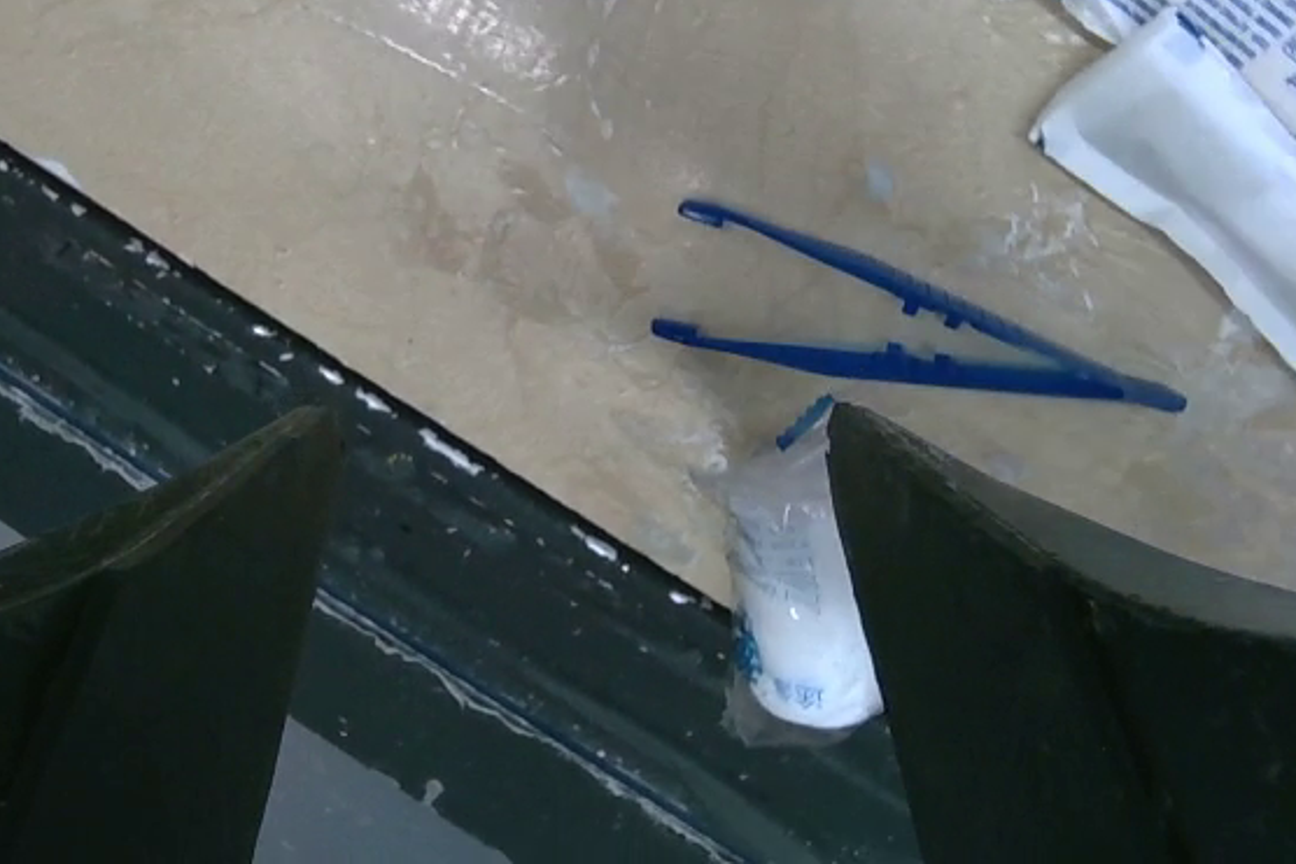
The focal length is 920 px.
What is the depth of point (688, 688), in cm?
23.7
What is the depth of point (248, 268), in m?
0.231
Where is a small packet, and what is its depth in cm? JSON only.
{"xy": [800, 676], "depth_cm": 18.9}
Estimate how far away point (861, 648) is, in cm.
18.7
